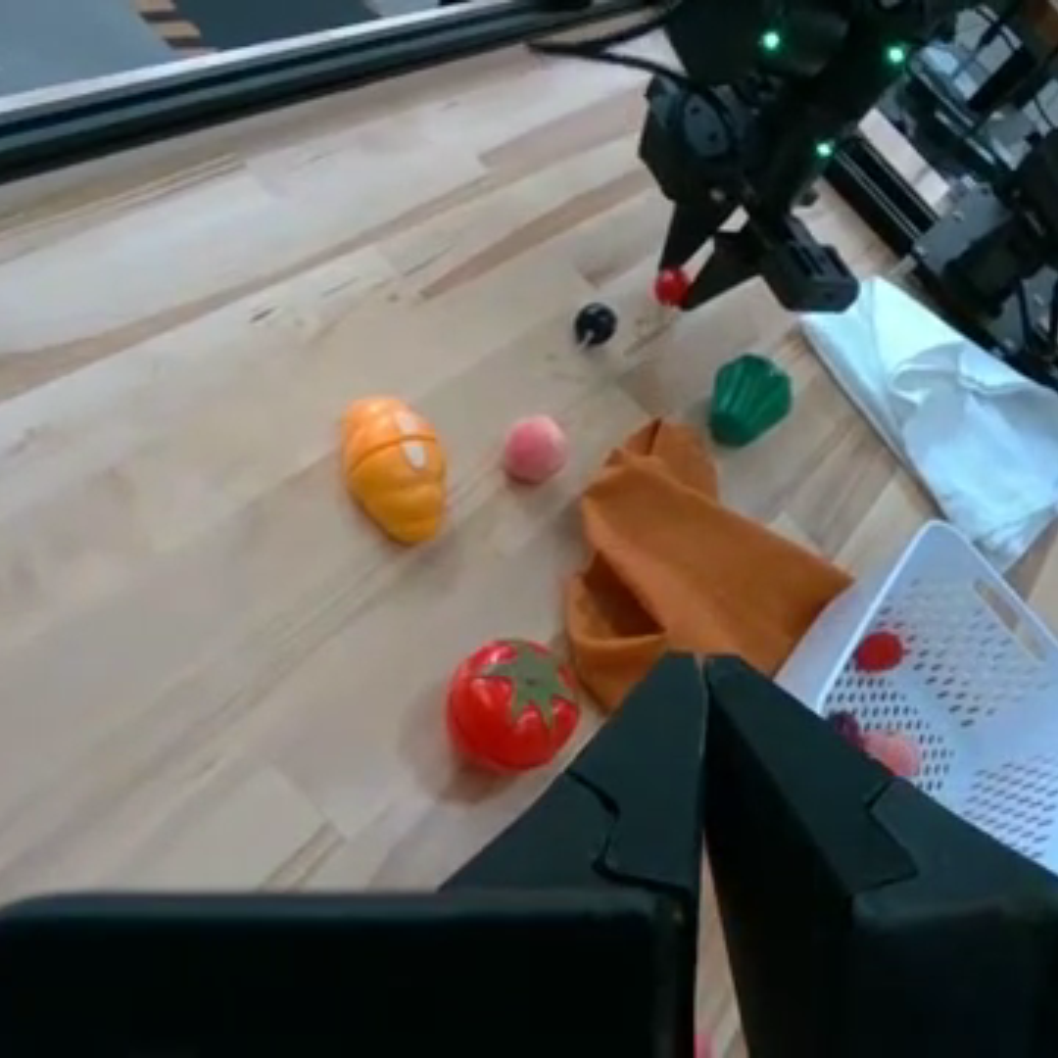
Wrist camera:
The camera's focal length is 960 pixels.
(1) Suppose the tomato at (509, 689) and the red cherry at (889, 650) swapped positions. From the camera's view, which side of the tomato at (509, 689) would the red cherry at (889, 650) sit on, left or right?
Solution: left
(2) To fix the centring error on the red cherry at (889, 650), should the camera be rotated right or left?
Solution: right
